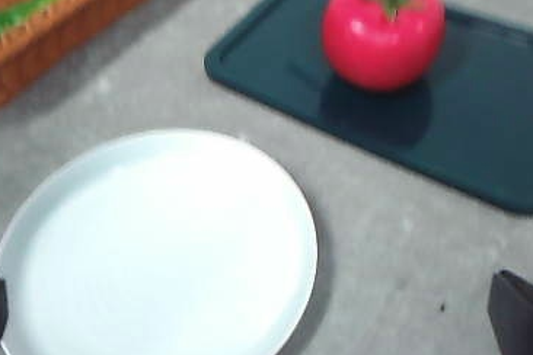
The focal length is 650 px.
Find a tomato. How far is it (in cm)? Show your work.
Position in the image: (385, 32)
Edges: (326, 8), (436, 55)
Span in pixels = sqrt((436 - 326)**2 + (55 - 8)**2) = 120 px
Physical span ~ 7.9 cm
Depth = focal length * physical span / span in pixels = 650 * 7.9 / 120 = 42.8 cm
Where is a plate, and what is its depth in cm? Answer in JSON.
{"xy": [155, 268], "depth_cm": 38.4}
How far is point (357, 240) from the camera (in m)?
0.391
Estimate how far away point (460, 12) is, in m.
0.515
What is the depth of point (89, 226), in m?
0.407
